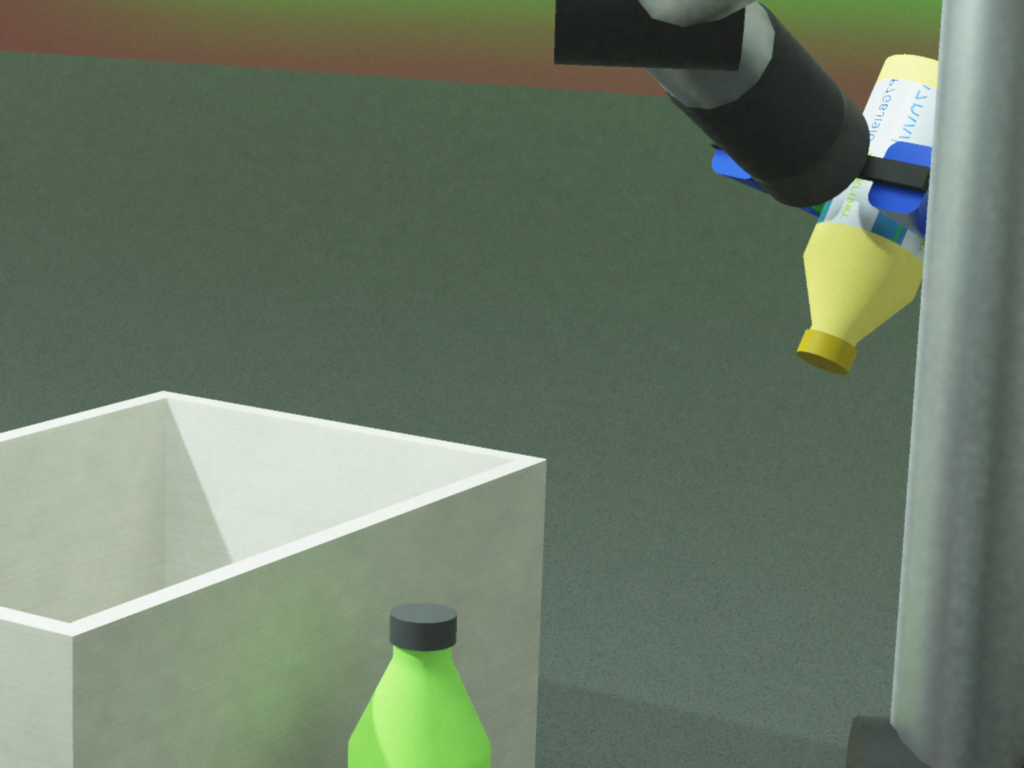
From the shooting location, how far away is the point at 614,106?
17.509 ft

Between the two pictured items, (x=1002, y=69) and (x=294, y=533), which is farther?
(x=294, y=533)

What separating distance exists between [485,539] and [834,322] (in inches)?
8.76

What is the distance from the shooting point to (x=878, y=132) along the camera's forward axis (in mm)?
1343

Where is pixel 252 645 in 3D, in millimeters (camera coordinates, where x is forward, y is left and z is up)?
(1122, 116, -117)

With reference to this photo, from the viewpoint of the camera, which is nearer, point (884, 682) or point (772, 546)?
point (884, 682)

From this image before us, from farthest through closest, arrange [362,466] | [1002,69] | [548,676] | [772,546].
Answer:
[772,546] > [548,676] > [362,466] > [1002,69]

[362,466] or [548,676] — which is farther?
[548,676]

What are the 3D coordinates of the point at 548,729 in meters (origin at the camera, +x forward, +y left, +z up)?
(1.562, -0.023, -0.216)

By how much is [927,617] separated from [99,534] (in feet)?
1.934

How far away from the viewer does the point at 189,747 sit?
1092 millimetres

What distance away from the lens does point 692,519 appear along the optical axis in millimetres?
2065

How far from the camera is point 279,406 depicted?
7.940ft

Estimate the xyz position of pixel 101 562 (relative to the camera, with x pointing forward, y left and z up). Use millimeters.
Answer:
(1416, 232, -101)

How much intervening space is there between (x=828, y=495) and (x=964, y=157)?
1.244 m

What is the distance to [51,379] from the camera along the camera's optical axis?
2.503 metres

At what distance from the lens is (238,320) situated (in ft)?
9.320

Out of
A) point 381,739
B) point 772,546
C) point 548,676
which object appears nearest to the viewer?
point 381,739

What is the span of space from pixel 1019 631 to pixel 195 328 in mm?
1908

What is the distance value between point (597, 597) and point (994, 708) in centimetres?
88.0

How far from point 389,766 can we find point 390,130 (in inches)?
146.23

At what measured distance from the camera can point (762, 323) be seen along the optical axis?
2936 mm

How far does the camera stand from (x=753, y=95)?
46.82 inches
